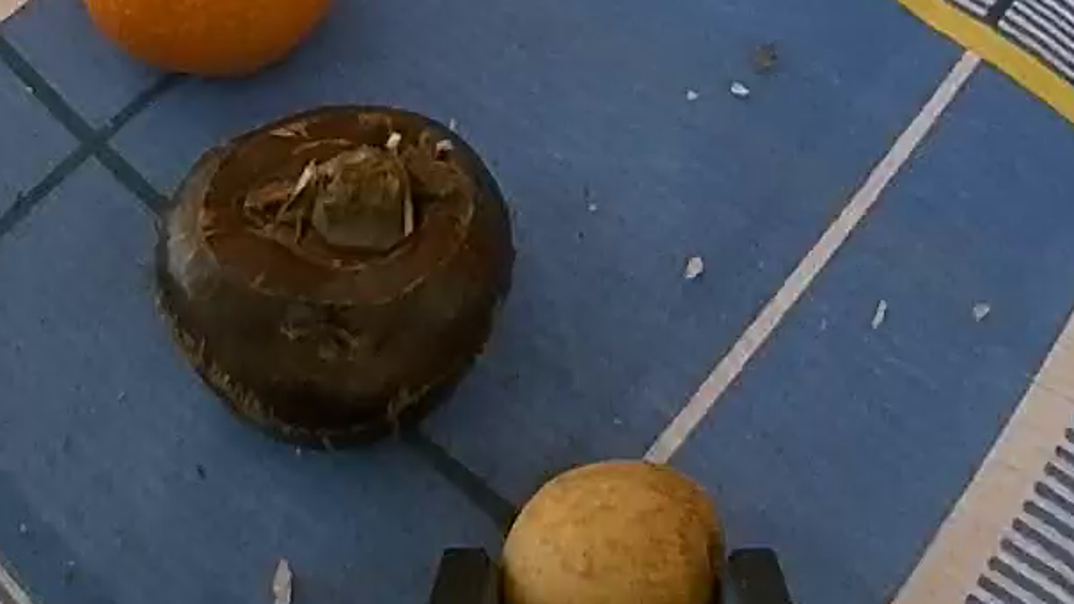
Q: If this photo were flipped left to right, would the small tan round fruit at pixel [609, 567] appear to the left or right of the dark brown fruit at pixel [334, 269]?
A: left
Q: If the photo is rotated 180 degrees, on which side of the small tan round fruit at pixel [609, 567] does the dark brown fruit at pixel [334, 269] appear, right or left?
A: right
